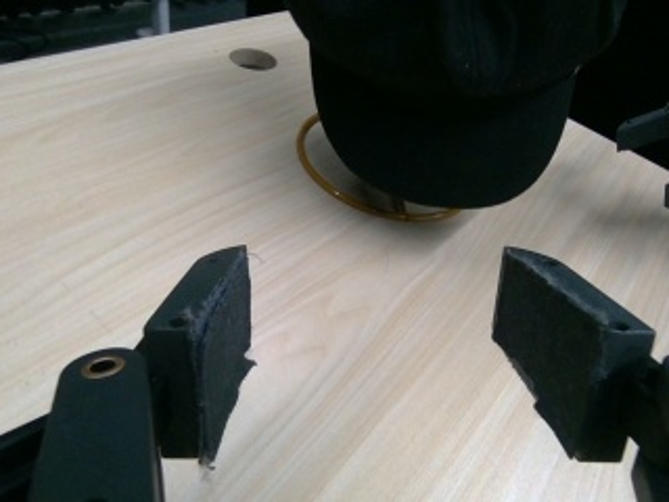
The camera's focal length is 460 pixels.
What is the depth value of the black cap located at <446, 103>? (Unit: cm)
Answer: 24.7 centimetres.
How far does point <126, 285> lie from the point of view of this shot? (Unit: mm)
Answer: 258 millimetres.
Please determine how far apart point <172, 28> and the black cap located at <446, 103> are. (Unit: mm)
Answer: 2051 millimetres.
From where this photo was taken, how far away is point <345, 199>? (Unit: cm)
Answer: 34.8 centimetres.
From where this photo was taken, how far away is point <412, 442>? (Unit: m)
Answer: 0.231 metres.
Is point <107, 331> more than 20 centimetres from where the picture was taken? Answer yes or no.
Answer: Yes.
